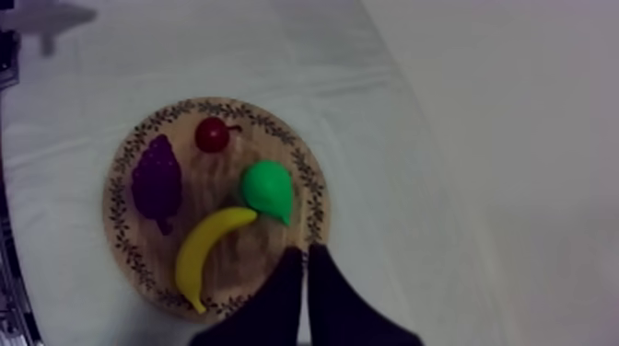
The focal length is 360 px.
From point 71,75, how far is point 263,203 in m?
0.347

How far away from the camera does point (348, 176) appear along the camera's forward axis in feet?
1.758

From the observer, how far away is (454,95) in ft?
1.964

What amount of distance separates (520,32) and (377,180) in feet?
1.114

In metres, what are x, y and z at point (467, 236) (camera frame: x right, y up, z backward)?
(0.261, -0.109, -0.588)

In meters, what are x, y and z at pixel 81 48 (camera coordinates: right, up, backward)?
(-0.363, 0.193, -0.435)

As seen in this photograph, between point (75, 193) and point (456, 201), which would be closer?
point (75, 193)

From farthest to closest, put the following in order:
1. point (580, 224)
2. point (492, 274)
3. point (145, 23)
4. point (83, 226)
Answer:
point (492, 274)
point (145, 23)
point (580, 224)
point (83, 226)

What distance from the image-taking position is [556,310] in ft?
1.568

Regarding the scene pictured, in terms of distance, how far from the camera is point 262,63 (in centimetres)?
53.9

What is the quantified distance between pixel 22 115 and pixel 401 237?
0.600m

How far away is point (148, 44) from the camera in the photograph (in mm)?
477

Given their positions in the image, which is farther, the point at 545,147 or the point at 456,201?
the point at 456,201

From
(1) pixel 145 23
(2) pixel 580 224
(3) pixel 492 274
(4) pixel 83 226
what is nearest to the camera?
(4) pixel 83 226

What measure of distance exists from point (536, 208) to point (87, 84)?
0.714m

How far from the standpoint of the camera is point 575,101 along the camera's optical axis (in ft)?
1.397

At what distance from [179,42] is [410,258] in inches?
19.32

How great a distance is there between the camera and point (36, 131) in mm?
381

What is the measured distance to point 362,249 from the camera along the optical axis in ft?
1.671

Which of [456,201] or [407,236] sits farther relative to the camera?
[456,201]

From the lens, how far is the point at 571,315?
1.489ft

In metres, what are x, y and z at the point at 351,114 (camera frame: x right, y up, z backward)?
(0.052, 0.096, -0.571)

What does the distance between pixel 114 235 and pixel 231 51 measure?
32.4cm
